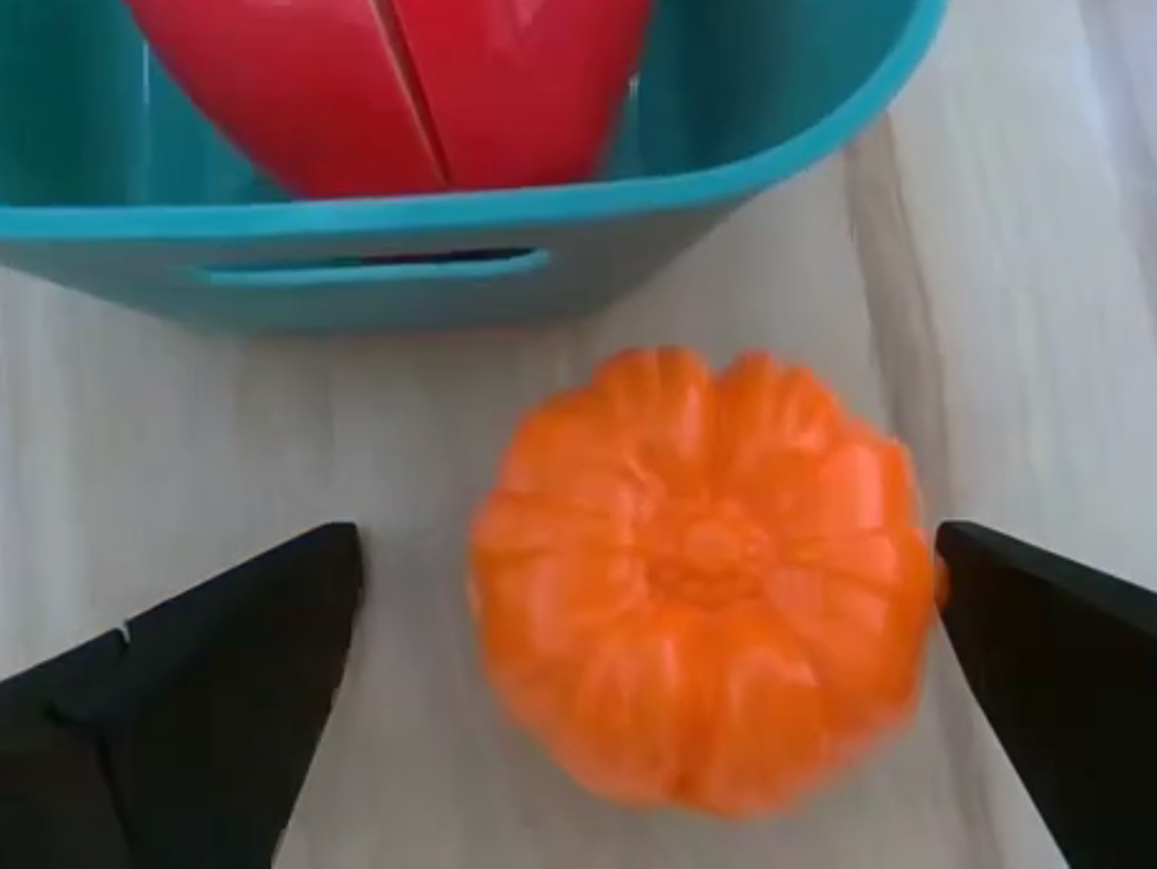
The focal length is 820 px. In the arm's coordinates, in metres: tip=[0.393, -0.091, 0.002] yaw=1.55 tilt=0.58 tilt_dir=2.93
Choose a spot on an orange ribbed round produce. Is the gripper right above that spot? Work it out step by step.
Orange ribbed round produce: pixel (703, 563)
Going straight down, the gripper lands at: (653, 566)
Offset right in the picture ≈ 0.002 m
Offset up in the picture ≈ -0.001 m
Picture right, in the arm's axes = (cos(yaw), sin(yaw)) = (cos(1.55), sin(1.55)) = (0.021, 1.000)
Picture up, in the arm's axes = (-sin(yaw), cos(yaw)) = (-1.000, 0.021)
Move = offset right × picture right + offset up × picture up = 0.002 × (0.021, 1.000) + (-0.001) × (-1.000, 0.021) = (0.001, 0.002) m
New position = tip + move = (0.393, -0.091) + (0.001, 0.002) = (0.394, -0.089) m
Length of the move = √(0.001² + 0.002²) = 0.002 m
Lined up (within 0.02 m)? 0.002 < 0.02, so yes
